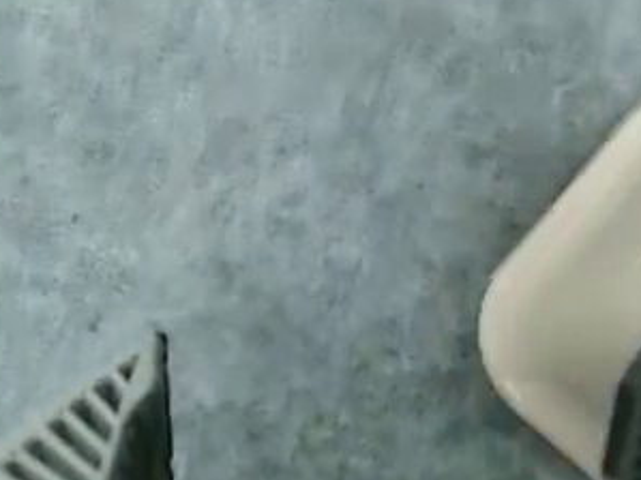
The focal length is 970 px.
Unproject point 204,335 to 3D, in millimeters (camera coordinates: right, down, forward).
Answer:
(-22, 19, 188)

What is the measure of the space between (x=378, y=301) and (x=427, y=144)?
0.035 meters

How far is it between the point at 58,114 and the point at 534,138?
10.0cm

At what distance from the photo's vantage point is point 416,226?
200mm

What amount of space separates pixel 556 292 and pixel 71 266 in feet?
0.295

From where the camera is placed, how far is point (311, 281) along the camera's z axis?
0.194 meters

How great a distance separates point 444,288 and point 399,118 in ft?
0.120

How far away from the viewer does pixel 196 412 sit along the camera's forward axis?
7.28 inches

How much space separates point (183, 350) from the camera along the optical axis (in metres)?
0.186

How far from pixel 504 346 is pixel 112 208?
0.262ft

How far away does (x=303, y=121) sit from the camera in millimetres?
196

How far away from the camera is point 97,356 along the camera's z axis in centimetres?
18.0

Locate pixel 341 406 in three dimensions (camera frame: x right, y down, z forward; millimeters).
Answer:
(4, 33, 192)

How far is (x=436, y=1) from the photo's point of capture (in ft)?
0.700

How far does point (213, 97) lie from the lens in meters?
0.190

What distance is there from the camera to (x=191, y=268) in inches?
7.44

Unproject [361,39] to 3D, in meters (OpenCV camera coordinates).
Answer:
(0.009, -0.042, 0.207)
